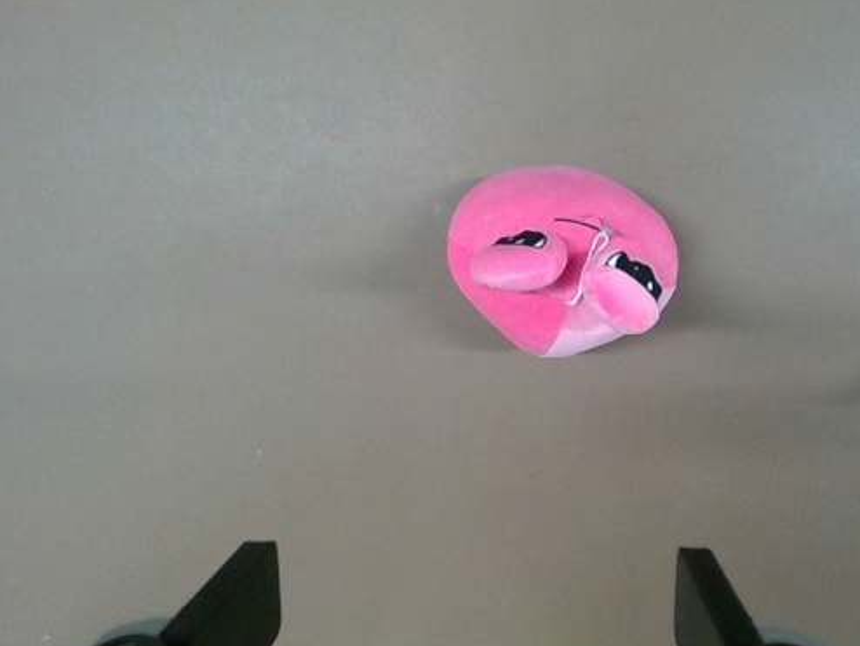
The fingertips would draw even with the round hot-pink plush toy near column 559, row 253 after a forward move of 27.5 cm.
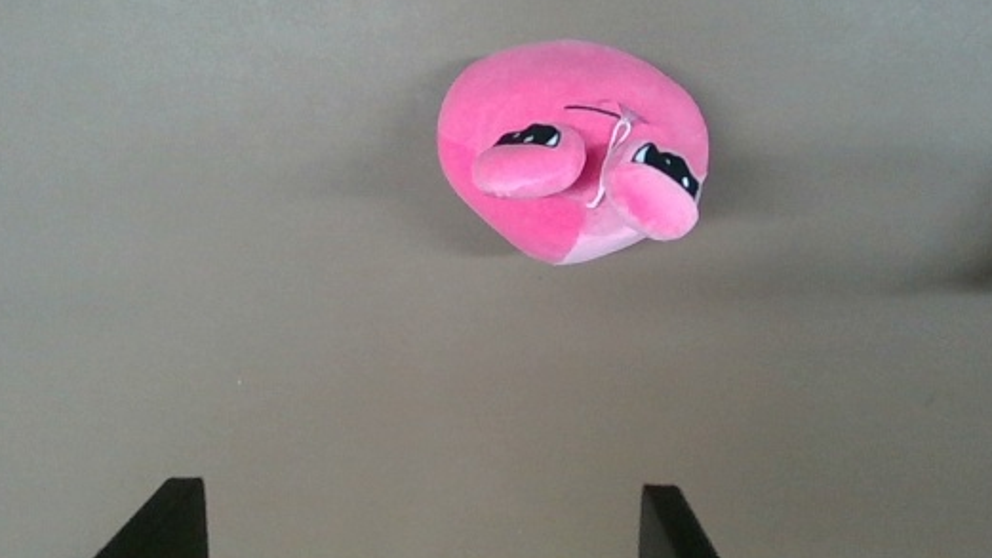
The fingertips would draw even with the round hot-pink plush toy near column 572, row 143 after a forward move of 24.3 cm.
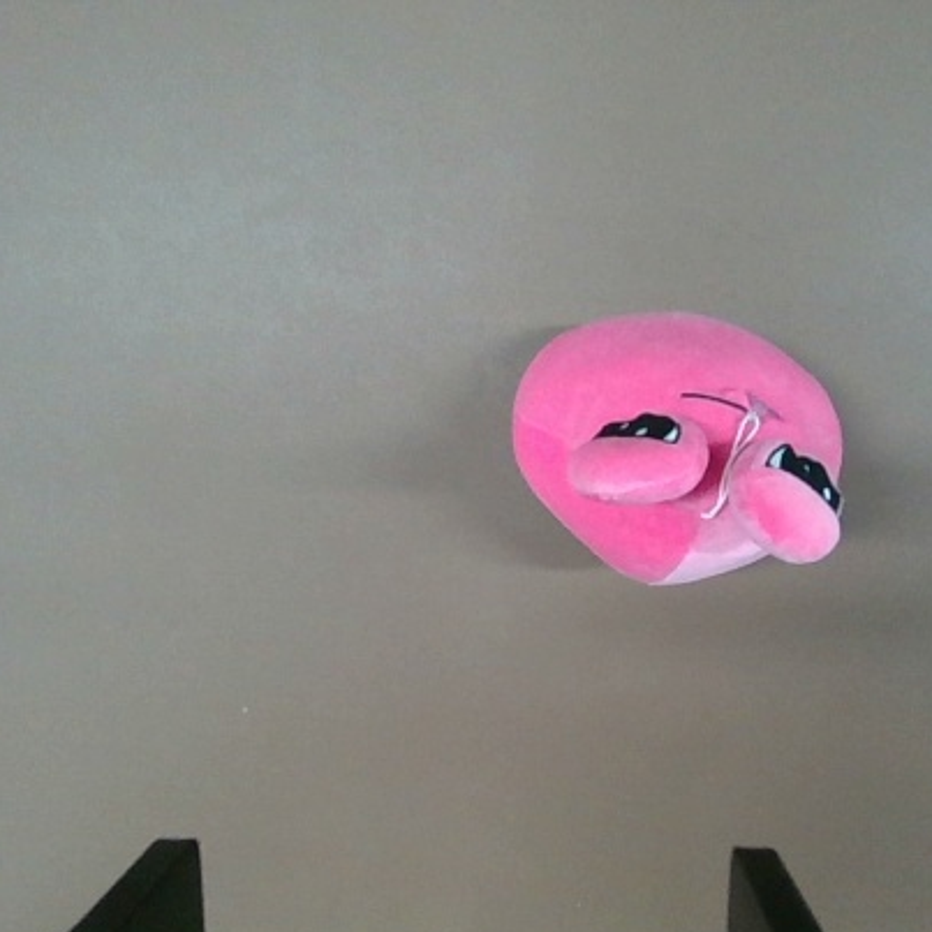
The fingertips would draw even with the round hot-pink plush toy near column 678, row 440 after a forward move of 23.8 cm.
